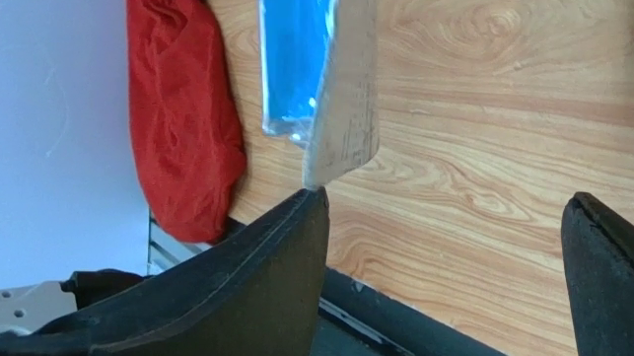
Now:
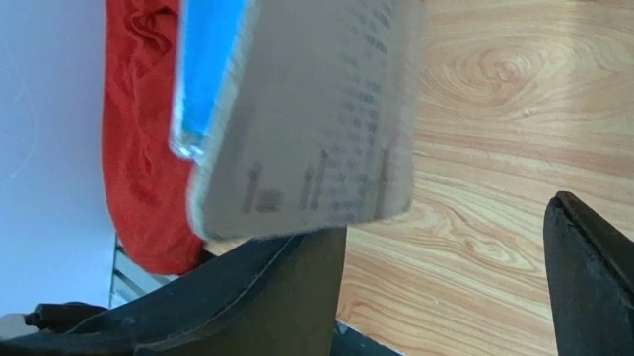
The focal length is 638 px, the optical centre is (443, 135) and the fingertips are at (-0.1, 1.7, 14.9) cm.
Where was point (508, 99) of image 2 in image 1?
[500, 53]
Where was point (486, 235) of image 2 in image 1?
[484, 188]
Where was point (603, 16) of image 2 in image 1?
out of view
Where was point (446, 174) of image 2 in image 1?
[445, 130]
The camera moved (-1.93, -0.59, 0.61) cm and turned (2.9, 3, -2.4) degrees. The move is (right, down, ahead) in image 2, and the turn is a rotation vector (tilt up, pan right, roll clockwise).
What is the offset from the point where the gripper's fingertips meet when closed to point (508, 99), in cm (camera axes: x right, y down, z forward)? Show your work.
Match in image 1: (500, 53)
Lens distortion: small
Corrected for the turn = (500, 53) rotated by (-2.9, -3, 2.4) degrees = (469, 88)
Disparity in x = 469 − 508 = -39 px
Pixels from centre = 469 − 443 = 26 px
Depth = (focal length × move right − pixels from centre × move ahead) / disparity = (638 × (-1.93) − 26 × 0.61) / (-39) = (-1231.34 − 15.86) / (-39) = -1247.2 / (-39) = 32.0 cm
Right of the camera = (x − centre x) × depth / focal length = (508 − 443) × 32.0 / 638 = 3.3 cm
Down from the camera = (y − centre y) × depth / focal length = (99 − 135) × 32.0 / 638 = -1.8 cm
Offset = (right, down, depth) − fingertips = (3.3, -1.8, 32.0) − (-0.1, 1.7, 14.9) = (3.4, -3.5, 17.1) cm
Between the fingers? no
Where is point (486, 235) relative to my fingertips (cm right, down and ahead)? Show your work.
Match in image 1: (484, 188)
Lens distortion: small
Corrected for the turn = (484, 188) rotated by (-2.9, -3, 2.4) degrees = (448, 222)
Disparity in x = 448 − 486 = -38 px
Pixels from centre = 448 − 443 = 5 px
Depth = (focal length × move right − pixels from centre × move ahead) / disparity = (638 × (-1.93) − 5 × 0.61) / (-38) = (-1231.34 − 3.05) / (-38) = -1234.39 / (-38) = 32.5 cm
Right of the camera = (x − centre x) × depth / focal length = (486 − 443) × 32.5 / 638 = 2.2 cm
Down from the camera = (y − centre y) × depth / focal length = (235 − 135) × 32.5 / 638 = 5.1 cm
Offset = (right, down, depth) − fingertips = (2.2, 5.1, 32.5) − (-0.1, 1.7, 14.9) = (2.3, 3.4, 17.6) cm
Between the fingers? no
